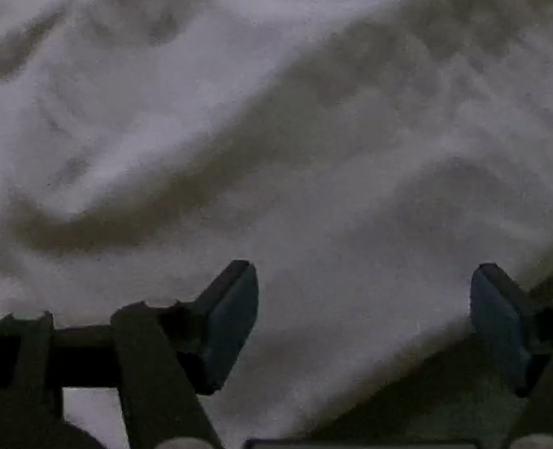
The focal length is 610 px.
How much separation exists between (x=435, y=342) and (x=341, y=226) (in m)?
0.048

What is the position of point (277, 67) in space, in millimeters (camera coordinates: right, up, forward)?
(0, 55, 208)

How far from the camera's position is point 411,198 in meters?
0.188

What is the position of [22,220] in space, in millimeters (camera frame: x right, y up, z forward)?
(-95, -1, 212)

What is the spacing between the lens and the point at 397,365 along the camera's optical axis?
0.543ft

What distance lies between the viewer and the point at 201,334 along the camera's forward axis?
0.358 ft

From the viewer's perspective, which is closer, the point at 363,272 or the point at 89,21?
the point at 363,272

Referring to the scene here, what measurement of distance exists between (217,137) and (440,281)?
0.089 m

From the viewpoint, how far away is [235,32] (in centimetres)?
22.3

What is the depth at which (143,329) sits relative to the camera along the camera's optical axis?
0.100 m

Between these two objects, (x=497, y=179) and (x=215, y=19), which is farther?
(x=215, y=19)

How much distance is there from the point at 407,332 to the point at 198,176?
86 millimetres

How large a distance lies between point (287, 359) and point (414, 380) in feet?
0.123

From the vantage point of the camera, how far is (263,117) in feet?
0.671

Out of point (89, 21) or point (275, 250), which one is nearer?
point (275, 250)

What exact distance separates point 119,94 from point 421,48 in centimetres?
11.6

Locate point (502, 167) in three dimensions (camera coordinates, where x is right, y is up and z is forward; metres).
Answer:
(0.073, 0.018, 0.185)

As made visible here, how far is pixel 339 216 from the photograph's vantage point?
0.191 meters

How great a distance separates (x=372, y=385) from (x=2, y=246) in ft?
0.458

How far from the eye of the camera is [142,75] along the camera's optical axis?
22.6 centimetres

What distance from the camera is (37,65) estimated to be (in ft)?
0.794
